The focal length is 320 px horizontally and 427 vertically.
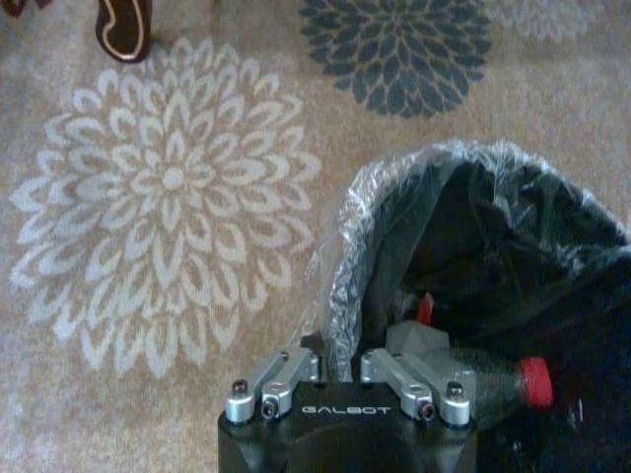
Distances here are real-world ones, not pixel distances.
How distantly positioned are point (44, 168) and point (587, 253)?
66.1 centimetres

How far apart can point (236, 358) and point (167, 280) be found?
12.9 cm

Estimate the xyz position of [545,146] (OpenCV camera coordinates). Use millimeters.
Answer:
(387, -120, 545)

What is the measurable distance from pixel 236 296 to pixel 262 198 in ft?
0.392

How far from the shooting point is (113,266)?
445 mm

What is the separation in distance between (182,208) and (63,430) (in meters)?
0.250

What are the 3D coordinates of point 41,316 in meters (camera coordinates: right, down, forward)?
(-0.366, 0.076, 0.419)

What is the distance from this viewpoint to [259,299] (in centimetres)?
44.3

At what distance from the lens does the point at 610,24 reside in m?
0.645

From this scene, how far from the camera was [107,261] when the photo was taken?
1.465 ft

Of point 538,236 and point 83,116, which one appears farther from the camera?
point 83,116

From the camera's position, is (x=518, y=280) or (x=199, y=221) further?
(x=199, y=221)

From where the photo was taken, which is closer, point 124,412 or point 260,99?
point 124,412

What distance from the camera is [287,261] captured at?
1.513ft

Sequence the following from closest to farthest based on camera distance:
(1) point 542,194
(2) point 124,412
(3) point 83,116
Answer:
(1) point 542,194, (2) point 124,412, (3) point 83,116

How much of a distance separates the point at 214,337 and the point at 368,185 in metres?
0.310

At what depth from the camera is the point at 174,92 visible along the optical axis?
54.2 cm

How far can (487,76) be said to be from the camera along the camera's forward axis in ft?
1.933

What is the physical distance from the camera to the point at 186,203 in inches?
18.91

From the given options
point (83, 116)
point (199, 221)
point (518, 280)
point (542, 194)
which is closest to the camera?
point (542, 194)

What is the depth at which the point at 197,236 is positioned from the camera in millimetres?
466

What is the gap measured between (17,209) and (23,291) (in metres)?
0.101

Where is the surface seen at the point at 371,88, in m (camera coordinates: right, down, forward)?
(0.091, -0.201, 0.566)
